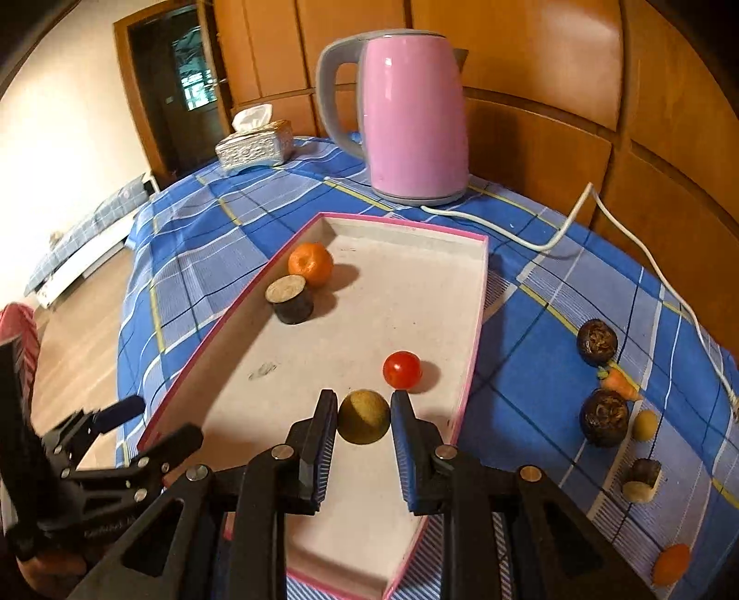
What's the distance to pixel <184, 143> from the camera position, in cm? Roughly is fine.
Estimated at 290 cm.

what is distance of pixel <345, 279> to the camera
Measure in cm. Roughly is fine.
That's 27 cm.

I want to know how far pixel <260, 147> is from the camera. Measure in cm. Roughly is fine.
54 cm from the camera.

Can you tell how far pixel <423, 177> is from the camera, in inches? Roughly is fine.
Maybe 13 in.

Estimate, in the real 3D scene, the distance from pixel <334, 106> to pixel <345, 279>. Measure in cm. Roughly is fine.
Close to 25 cm.

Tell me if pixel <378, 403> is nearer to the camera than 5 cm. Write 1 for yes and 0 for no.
0

